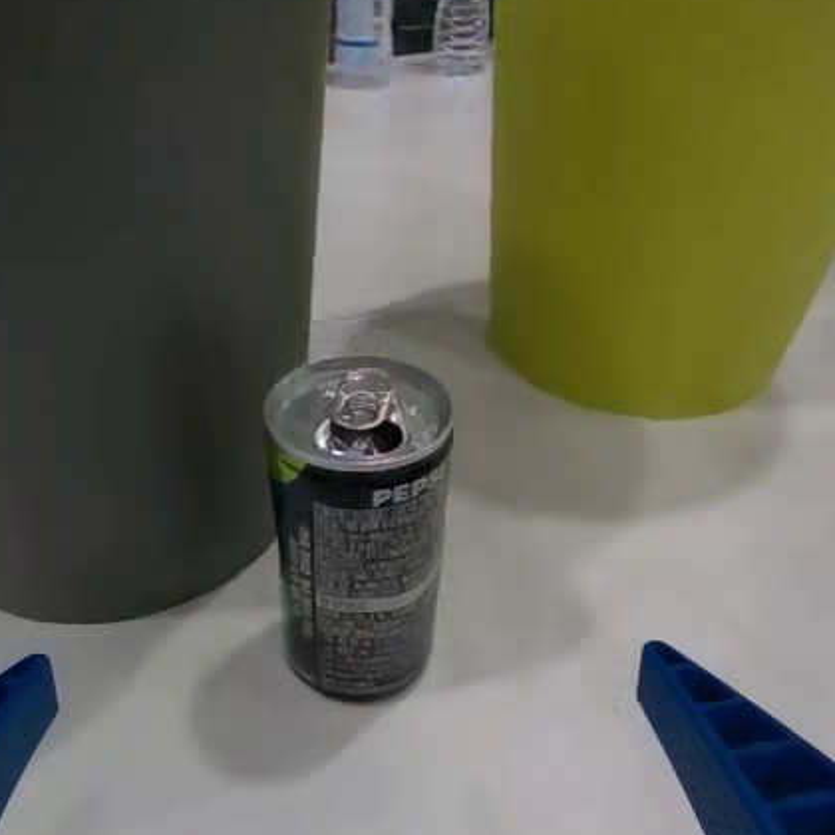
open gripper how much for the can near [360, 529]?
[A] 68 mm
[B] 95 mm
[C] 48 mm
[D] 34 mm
[C] 48 mm
